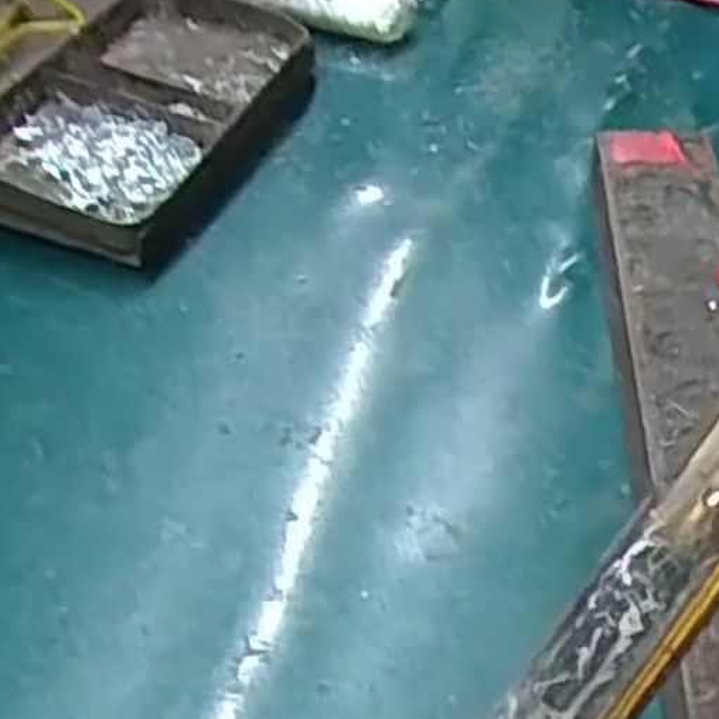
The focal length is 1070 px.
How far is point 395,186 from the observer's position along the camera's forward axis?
1.020 ft

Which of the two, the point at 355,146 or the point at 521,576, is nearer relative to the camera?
the point at 521,576

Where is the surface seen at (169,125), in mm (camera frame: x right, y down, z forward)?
(-55, -67, 314)

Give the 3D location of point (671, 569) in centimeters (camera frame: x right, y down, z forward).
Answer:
(4.3, 2.9, 14.6)

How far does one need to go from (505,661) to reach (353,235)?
13.4cm

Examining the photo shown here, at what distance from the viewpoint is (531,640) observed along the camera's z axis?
209 mm

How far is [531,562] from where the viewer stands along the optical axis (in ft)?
0.726

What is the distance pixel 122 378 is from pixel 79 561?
53 millimetres

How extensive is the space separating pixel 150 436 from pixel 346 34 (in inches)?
7.08

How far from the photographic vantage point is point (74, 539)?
9.08 inches

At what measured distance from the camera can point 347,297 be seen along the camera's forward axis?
0.922 ft

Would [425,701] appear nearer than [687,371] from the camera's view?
Yes

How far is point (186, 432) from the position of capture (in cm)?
25.0

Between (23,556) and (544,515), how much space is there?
11.2 centimetres

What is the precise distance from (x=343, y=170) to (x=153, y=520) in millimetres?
132

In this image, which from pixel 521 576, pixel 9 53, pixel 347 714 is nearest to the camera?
pixel 347 714

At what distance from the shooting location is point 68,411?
25.6cm

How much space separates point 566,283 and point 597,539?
82mm

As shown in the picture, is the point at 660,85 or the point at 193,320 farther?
the point at 660,85

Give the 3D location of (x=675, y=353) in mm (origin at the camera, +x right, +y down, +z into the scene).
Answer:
(71, -1, 239)

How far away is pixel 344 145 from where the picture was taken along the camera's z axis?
33.0cm

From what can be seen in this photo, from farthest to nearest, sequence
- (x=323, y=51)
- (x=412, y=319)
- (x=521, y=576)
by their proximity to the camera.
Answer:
(x=323, y=51), (x=412, y=319), (x=521, y=576)

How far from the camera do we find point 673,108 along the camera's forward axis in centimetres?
34.0
